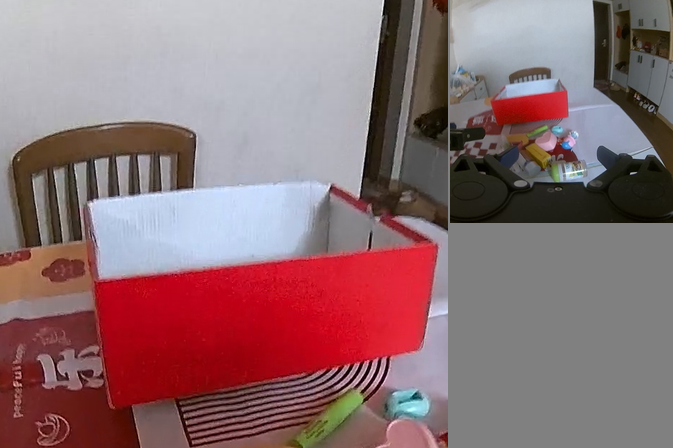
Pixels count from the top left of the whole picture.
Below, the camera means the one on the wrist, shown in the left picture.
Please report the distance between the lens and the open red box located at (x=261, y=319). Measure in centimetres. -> 39.3 centimetres
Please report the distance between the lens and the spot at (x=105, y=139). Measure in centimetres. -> 126.6 centimetres
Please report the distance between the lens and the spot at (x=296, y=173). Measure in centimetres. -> 150.6 centimetres
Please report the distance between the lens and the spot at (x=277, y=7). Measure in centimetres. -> 130.6 centimetres
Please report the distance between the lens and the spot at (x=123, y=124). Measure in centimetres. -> 128.0 centimetres
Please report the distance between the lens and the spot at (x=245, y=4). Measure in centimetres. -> 128.2 centimetres
